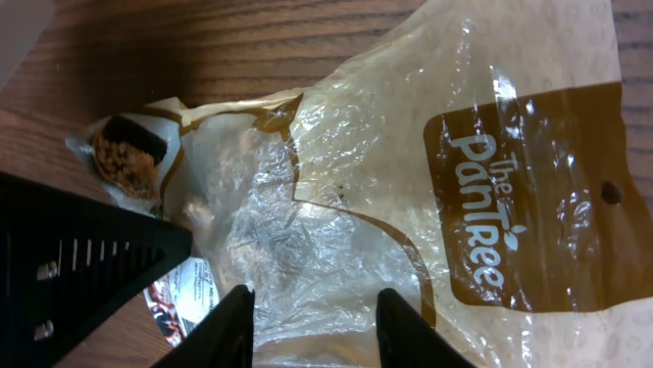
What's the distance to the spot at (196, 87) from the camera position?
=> About 16.9 cm from the camera.
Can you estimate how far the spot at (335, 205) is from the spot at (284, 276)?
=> Approximately 4.6 cm.
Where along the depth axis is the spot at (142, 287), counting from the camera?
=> Roughly 14.2 cm from the viewpoint.
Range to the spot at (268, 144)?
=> Close to 15.6 cm.
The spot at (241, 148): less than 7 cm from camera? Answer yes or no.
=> No
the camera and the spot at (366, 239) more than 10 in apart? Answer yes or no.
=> No
